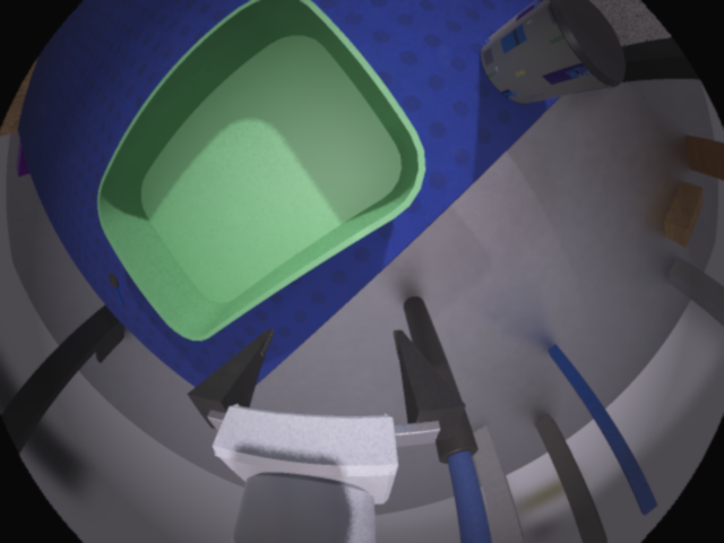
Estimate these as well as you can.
depth to the key at pixel x=114, y=284: 230 mm
distant one of the spot at x=481, y=222, the spot at x=194, y=184: the spot at x=481, y=222
the can at pixel x=532, y=75 to the spot at x=368, y=388 dist: 1321 mm
the bin at pixel x=255, y=165 camera depth: 180 mm
depth of the spot at x=453, y=39: 131 mm
camera-nearest of the spot at x=289, y=329 and the can at pixel x=532, y=75: the can at pixel x=532, y=75
the spot at x=368, y=388 distance to camera: 1177 mm
the spot at x=479, y=414 range from camera: 1354 mm
